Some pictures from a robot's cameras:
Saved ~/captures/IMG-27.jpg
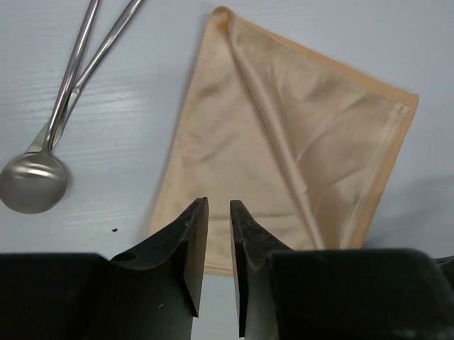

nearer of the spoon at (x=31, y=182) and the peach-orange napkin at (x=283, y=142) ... spoon
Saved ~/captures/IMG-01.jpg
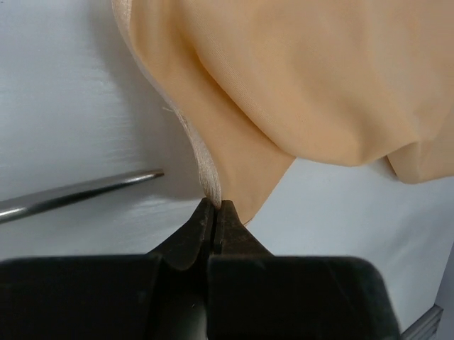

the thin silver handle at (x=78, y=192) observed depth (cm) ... 13.2
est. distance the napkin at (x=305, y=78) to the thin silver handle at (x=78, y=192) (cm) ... 15.6
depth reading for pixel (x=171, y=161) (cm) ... 15.6
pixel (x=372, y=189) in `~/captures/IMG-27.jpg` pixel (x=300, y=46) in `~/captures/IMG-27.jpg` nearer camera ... pixel (x=300, y=46) in `~/captures/IMG-27.jpg`
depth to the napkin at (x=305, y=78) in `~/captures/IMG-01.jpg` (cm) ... 19.0
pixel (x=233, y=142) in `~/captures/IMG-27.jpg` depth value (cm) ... 27.9
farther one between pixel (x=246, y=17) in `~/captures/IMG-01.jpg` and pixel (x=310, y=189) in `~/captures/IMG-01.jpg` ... pixel (x=310, y=189) in `~/captures/IMG-01.jpg`
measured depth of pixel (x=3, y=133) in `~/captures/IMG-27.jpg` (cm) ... 23.0
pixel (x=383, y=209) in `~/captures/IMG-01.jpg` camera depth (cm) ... 32.2
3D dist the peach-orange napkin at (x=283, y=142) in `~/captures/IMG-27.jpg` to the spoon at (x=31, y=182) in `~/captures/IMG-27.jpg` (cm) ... 23.5
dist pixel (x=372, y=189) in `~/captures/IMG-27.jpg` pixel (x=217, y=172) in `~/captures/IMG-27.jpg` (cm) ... 19.2
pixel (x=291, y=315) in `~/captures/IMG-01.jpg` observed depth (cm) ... 3.0
